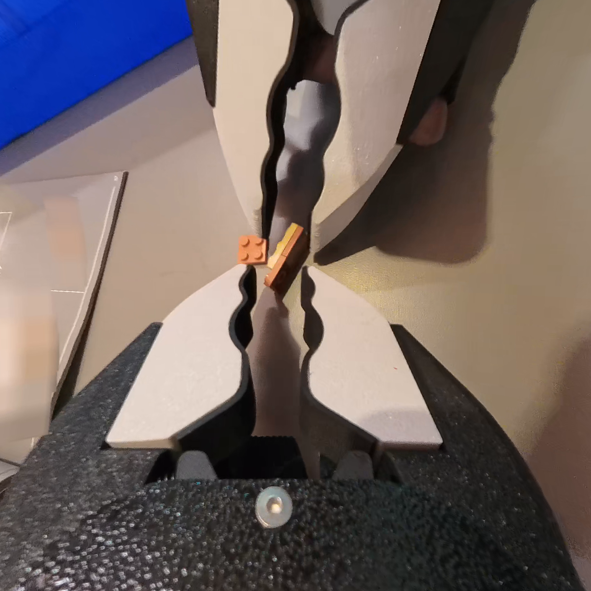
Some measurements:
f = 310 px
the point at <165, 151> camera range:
0.201 meters
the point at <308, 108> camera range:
0.180 meters
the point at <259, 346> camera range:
0.151 meters
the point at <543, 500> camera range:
0.056 meters
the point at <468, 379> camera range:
0.127 meters
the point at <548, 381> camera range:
0.120 meters
